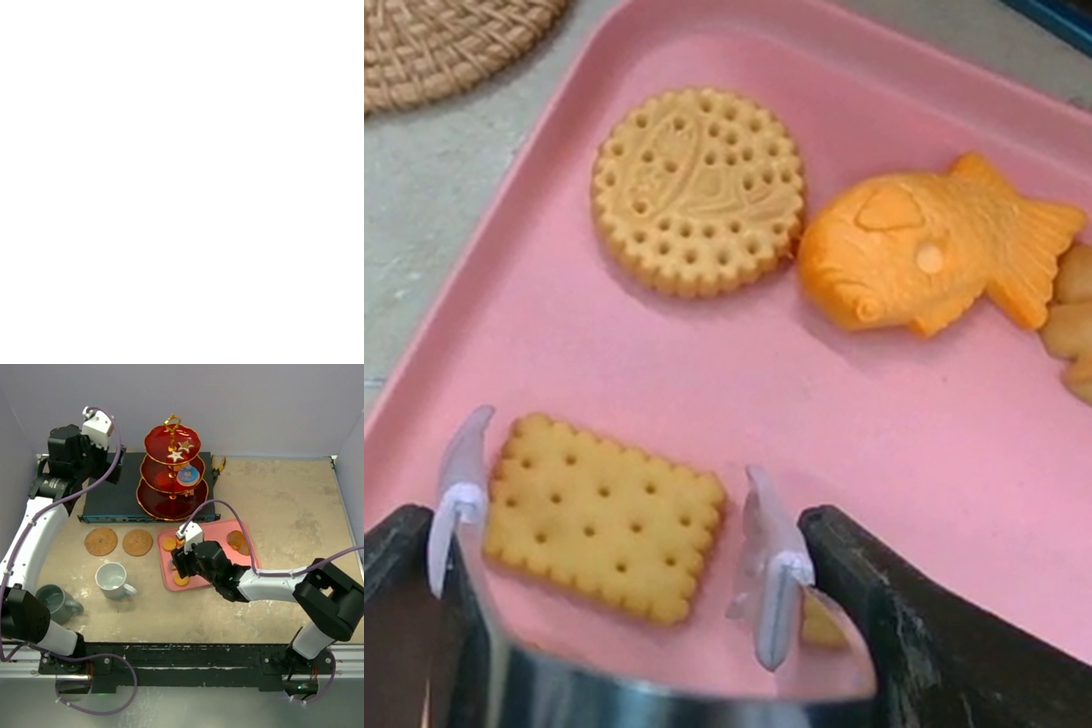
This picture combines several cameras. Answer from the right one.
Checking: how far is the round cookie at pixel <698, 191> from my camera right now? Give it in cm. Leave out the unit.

22.1

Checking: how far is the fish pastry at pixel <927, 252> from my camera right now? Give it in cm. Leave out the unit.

21.2

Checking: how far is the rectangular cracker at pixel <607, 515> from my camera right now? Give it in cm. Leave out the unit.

20.8

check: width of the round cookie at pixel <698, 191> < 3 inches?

yep

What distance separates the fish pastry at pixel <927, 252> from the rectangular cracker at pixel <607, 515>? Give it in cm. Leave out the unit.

8.7

